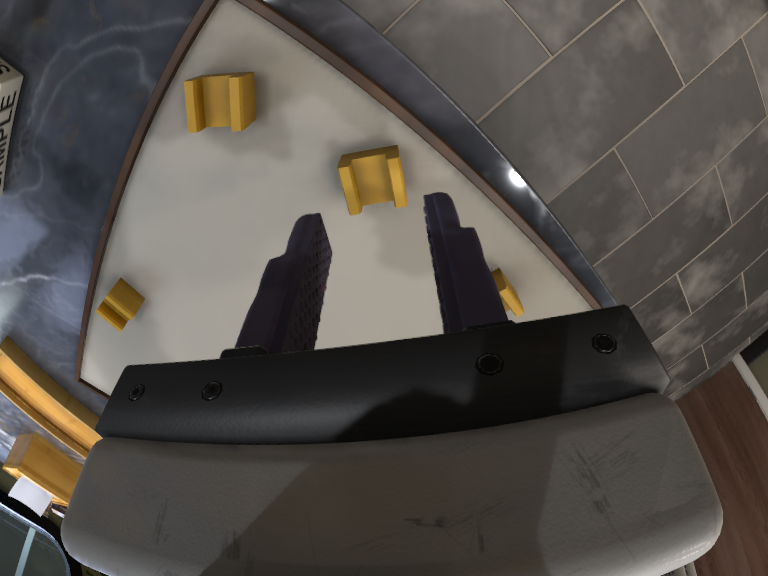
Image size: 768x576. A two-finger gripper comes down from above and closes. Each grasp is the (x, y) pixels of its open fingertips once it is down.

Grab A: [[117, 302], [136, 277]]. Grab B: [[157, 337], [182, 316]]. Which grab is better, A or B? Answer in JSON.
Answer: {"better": "A", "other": "misses"}

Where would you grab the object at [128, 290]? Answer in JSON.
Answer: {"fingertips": [[107, 269], [150, 314]]}

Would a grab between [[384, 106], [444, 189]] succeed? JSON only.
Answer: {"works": false, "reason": "slips"}

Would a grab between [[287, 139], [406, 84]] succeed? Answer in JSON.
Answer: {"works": false, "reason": "misses"}

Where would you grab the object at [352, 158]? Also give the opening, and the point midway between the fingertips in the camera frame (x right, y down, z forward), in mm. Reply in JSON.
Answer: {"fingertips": [[325, 184], [424, 167]], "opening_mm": 52, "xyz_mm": [-5, -58, 192]}

